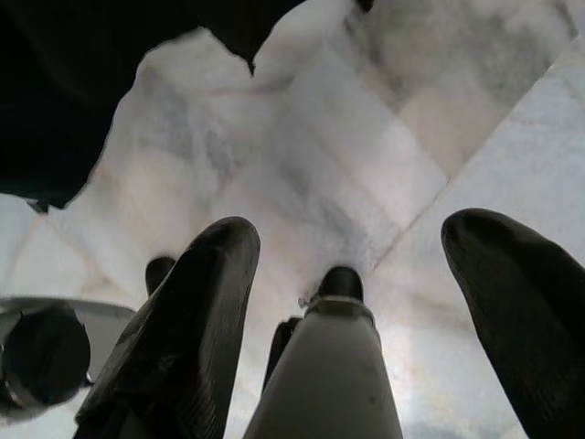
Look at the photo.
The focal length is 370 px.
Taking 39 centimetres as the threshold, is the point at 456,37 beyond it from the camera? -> Yes
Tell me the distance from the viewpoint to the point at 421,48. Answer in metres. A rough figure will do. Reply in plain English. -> Seen from the camera, the point at 421,48 lies at a depth of 0.57 metres.
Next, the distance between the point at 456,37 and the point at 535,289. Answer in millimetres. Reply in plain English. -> Between the point at 456,37 and the point at 535,289, the distance is 613 millimetres.
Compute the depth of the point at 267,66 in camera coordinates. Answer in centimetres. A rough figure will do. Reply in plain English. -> The range from the camera to the point at 267,66 is 60 centimetres.
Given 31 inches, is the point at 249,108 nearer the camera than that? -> Yes
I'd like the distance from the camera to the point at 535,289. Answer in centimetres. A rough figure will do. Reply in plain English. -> In this image, the depth of the point at 535,289 is roughly 7 centimetres.
